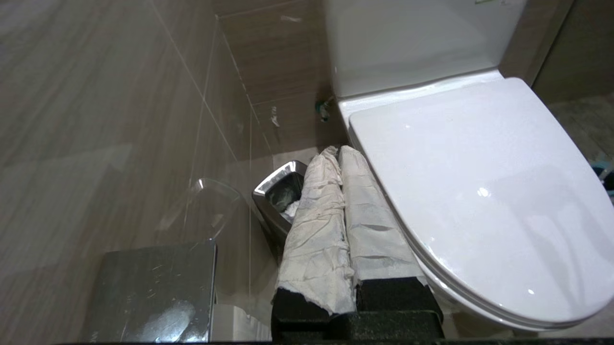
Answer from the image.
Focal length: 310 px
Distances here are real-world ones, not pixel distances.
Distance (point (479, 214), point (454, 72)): 15 in
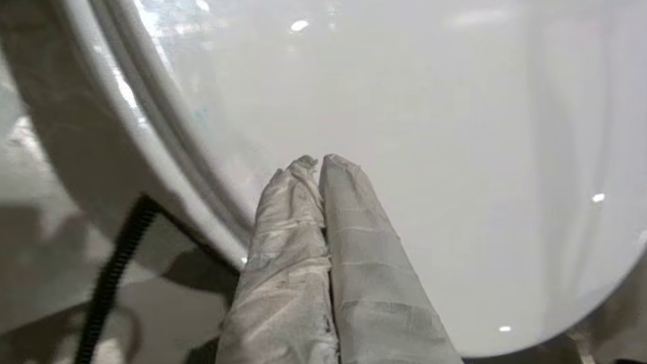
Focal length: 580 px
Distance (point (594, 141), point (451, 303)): 4 in
